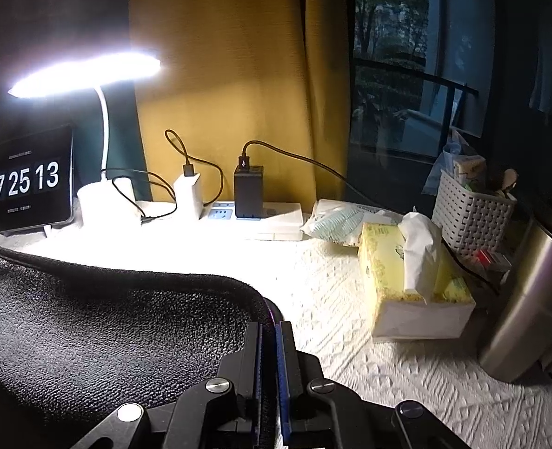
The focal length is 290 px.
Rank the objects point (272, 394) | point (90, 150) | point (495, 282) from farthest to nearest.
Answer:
point (90, 150), point (495, 282), point (272, 394)

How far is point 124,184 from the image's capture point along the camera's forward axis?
39.3cm

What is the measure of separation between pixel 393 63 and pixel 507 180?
186.0 centimetres

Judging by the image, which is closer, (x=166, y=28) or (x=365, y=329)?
(x=365, y=329)

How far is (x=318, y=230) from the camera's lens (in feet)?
1.133

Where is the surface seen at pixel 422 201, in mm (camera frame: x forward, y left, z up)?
(433, -243, 42)

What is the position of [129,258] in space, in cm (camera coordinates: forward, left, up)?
(34.2, 19.3, -4.1)

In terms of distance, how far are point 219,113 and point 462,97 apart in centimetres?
219.8

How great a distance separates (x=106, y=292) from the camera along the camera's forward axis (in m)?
0.131

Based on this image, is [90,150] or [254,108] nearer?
[254,108]

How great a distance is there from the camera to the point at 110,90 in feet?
1.226

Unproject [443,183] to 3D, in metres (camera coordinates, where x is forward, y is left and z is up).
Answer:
(0.370, -0.247, 0.066)

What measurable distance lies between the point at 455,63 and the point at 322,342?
2401 mm

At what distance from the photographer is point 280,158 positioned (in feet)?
1.318

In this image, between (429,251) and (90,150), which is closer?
(429,251)

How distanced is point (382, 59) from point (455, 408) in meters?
2.152

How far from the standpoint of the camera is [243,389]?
0.070 meters

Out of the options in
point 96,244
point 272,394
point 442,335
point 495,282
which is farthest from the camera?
point 96,244

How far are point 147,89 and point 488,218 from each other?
1.693 feet

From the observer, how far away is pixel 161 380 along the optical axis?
0.099m

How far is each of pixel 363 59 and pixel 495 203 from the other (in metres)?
1.844

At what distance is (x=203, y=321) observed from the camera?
0.401 ft

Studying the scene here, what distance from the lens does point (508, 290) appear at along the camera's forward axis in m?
0.191
